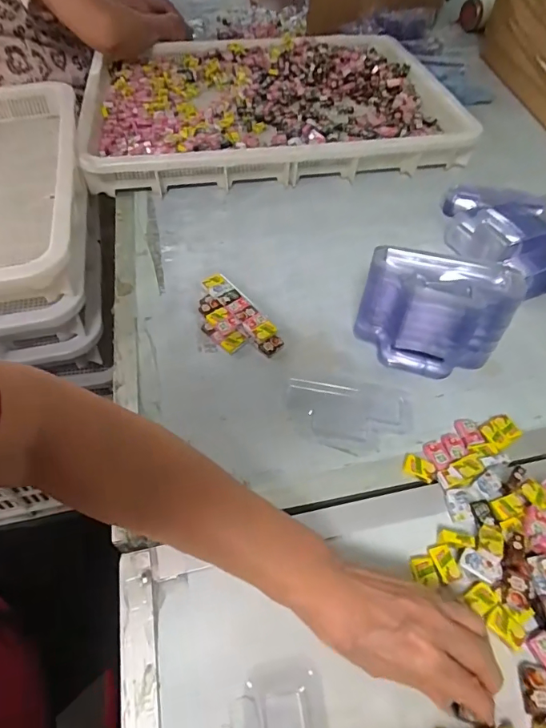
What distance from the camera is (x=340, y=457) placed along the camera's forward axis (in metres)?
0.427

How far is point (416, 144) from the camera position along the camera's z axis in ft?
2.228

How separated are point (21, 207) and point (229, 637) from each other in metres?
0.590

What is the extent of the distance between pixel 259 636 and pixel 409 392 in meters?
0.267

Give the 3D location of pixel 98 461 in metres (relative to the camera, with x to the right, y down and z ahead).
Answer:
(-0.101, 0.056, 0.261)

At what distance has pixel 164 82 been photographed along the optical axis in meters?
0.818

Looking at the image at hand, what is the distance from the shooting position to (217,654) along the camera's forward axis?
0.329m

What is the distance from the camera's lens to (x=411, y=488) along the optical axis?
402 millimetres

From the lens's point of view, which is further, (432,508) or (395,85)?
(395,85)

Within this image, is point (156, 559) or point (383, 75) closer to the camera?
point (156, 559)

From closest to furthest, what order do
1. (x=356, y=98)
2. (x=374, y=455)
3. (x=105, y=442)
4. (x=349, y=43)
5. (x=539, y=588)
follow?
(x=105, y=442) → (x=539, y=588) → (x=374, y=455) → (x=356, y=98) → (x=349, y=43)

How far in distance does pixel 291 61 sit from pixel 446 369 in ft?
2.531

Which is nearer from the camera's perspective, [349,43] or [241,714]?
[241,714]

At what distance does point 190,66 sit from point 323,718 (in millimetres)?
1015

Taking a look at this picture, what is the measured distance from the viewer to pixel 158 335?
0.510 meters

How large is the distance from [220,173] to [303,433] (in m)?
0.443

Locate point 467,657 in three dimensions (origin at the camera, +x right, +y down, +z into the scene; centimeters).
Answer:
(12.3, 18.5, 29.0)

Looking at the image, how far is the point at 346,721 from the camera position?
0.309 meters

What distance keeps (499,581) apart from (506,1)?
1278mm

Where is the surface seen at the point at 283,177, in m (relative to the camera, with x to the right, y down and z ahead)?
(0.016, -0.294, 0.696)

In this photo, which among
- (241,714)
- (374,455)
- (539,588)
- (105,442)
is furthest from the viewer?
(374,455)

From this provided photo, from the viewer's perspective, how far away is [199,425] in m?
0.445

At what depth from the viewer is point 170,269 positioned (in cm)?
58.5
